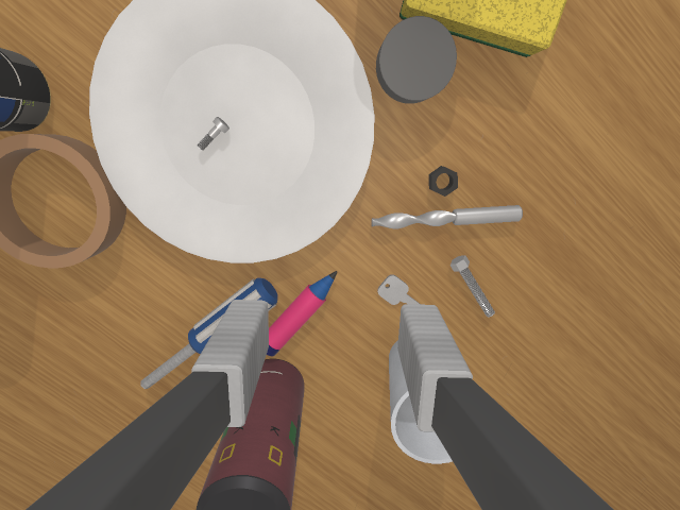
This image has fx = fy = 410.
- the cylinder seen at x=415, y=60 camera distance: 0.267 m
- the key seen at x=395, y=291 camera distance: 0.331 m
- the nut seen at x=451, y=185 camera distance: 0.305 m
- the can seen at x=259, y=447 camera distance: 0.245 m
- the bolt seen at x=214, y=133 camera distance: 0.287 m
